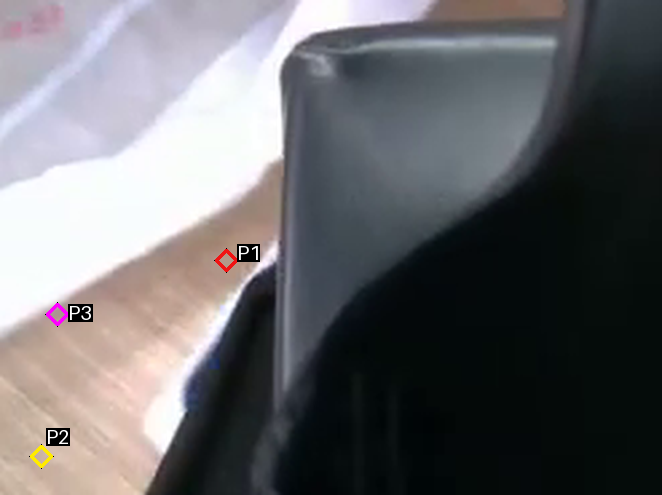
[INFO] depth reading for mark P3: 0.366 m.
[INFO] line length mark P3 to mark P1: 0.073 m.
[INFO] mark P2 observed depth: 0.338 m.
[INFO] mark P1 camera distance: 0.368 m.
